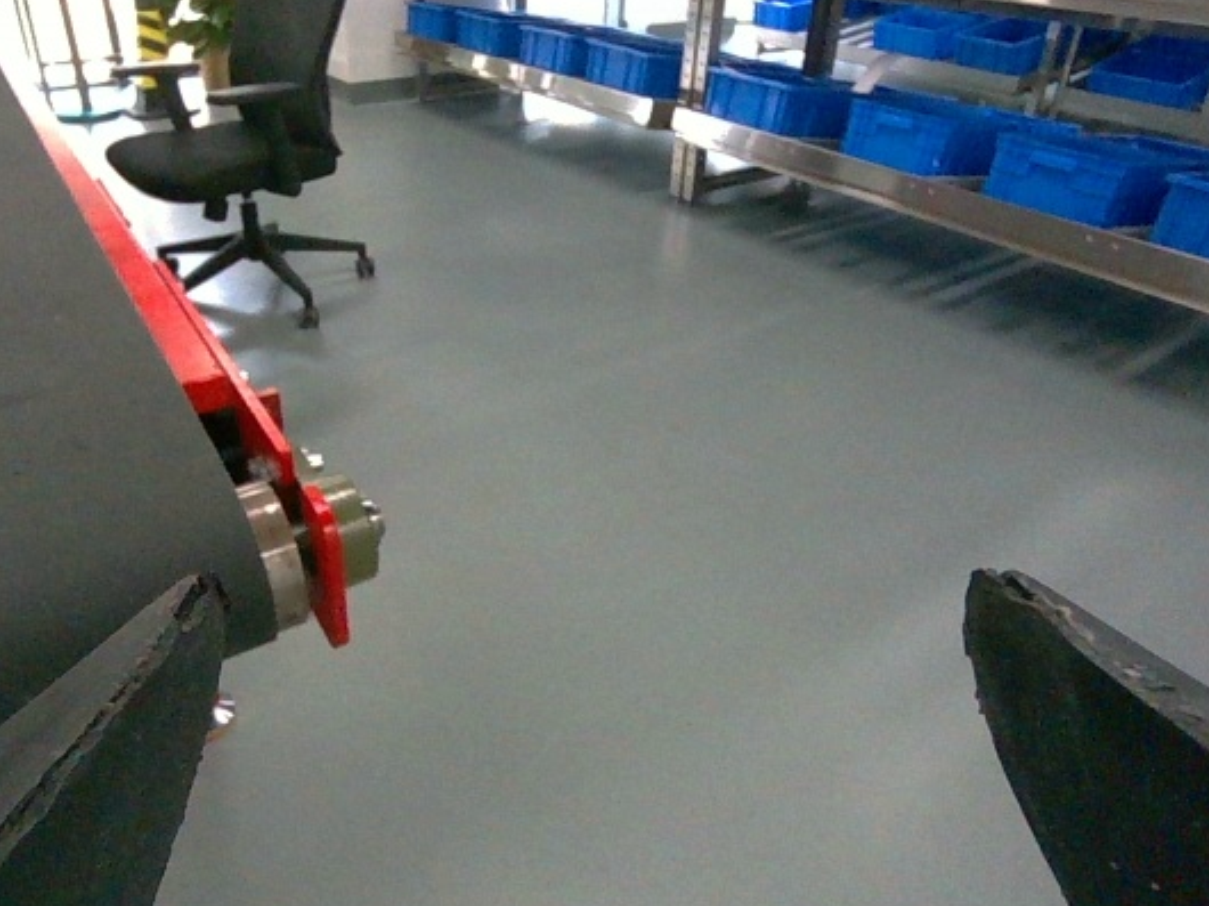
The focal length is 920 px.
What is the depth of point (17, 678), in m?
0.414
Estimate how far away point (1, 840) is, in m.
0.064
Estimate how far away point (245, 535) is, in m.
0.474
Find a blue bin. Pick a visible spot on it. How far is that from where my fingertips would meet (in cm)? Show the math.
Where the fingertips would meet: at (589, 614), depth ~ 10.1 cm
Blue bin: at (1189, 224), depth ~ 196.9 cm
Ahead = object depth - fingertip depth = 196.9 - 10.1 = 186.8 cm
Right of the fingertips ~ 146.1 cm
Down from the fingertips ~ -41.7 cm
Distance = sqrt(ahead**2 + right**2 + down**2) = sqrt(186.8**2 + 146.1**2 + (-41.7)**2) = 240.8 cm
